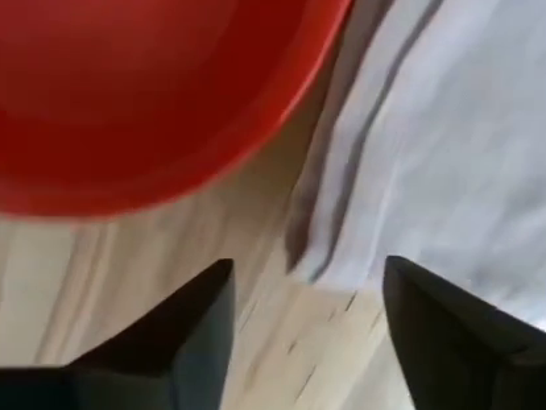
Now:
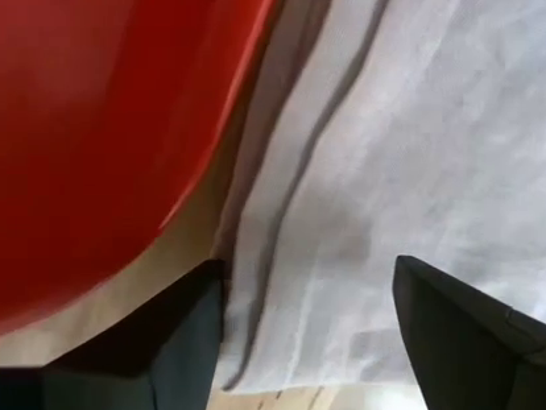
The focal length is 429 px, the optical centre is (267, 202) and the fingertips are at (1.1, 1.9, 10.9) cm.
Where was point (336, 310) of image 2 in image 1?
[408, 222]
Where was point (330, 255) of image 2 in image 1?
[404, 170]
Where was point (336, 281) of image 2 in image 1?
[409, 195]
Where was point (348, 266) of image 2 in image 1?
[420, 182]
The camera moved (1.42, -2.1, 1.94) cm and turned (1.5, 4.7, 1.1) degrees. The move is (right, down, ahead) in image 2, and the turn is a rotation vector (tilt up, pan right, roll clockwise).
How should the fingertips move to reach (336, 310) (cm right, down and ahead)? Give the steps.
In image 1: (408, 222)
Lens distortion: small
With the camera's turn undone = (408, 222) rotated by (-1.5, -4.7, -1.1) degrees = (371, 230)
Parallax in y = 230 - 310 = -80 px
Pixels from centre = 230 - 202 = 28 px
Depth = (focal length * move down - pixels from centre * move ahead) / parallax = (429 * (-2.1) - 28 * 1.94) / (-80) = (-900.9 - 54.32) / (-80) = -955.22 / (-80) = 11.9 cm
Right of the camera = (x - centre x) * depth / focal length = (336 - 267) * 11.9 / 429 = 1.9 cm
Down from the camera = (y - centre y) * depth / focal length = (310 - 202) * 11.9 / 429 = 3.0 cm
From the fingertips = (right, down, depth) - fingertips = (1.9, 3.0, 11.9) - (1.1, 1.9, 10.9) = (0.8, 1.1, 1.0) cm
Between the fingers? maybe
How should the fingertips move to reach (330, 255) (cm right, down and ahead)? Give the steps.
In image 1: (404, 170)
Lens distortion: small
With the camera's turn undone = (404, 170) rotated by (-1.5, -4.7, -1.1) degrees = (365, 180)
Parallax in y = 180 - 255 = -75 px
Pixels from centre = 180 - 202 = -22 px
Depth = (focal length * move down - pixels from centre * move ahead) / parallax = (429 * (-2.1) - (-22) * 1.94) / (-75) = (-900.9 - (-42.68)) / (-75) = -858.22 / (-75) = 11.4 cm
Right of the camera = (x - centre x) * depth / focal length = (330 - 267) * 11.4 / 429 = 1.7 cm
Down from the camera = (y - centre y) * depth / focal length = (255 - 202) * 11.4 / 429 = 1.4 cm
From the fingertips = (right, down, depth) - fingertips = (1.7, 1.4, 11.4) - (1.1, 1.9, 10.9) = (0.6, -0.5, 0.5) cm
Between the fingers? maybe
